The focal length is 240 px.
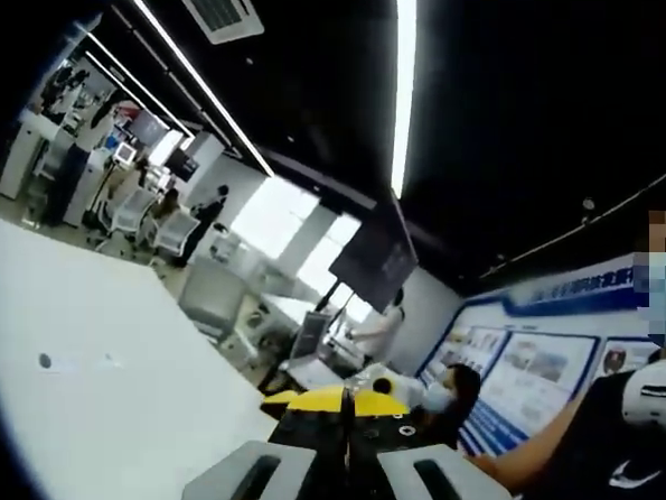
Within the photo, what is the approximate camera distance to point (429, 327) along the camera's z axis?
371.1 cm

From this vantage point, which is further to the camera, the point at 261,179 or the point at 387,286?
the point at 261,179

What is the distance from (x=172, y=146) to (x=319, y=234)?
473.1cm

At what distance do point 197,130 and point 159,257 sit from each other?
4137mm

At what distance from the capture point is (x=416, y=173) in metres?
2.527

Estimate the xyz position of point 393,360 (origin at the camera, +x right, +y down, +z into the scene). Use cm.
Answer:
(100.4, 184.1, 357.7)

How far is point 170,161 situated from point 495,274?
4849 millimetres

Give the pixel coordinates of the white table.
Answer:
[102,364]

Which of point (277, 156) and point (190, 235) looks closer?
point (190, 235)

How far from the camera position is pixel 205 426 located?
0.402 metres

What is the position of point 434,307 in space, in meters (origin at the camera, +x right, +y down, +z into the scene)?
(1.800, 1.002, 3.832)

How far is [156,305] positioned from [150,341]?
0.794 ft

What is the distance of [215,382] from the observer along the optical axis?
600 millimetres

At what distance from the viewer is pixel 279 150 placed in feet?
14.271

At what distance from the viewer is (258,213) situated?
5.020m

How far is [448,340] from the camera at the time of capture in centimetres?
318.5

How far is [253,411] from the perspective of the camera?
1.922 ft

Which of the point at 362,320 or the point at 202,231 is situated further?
the point at 362,320
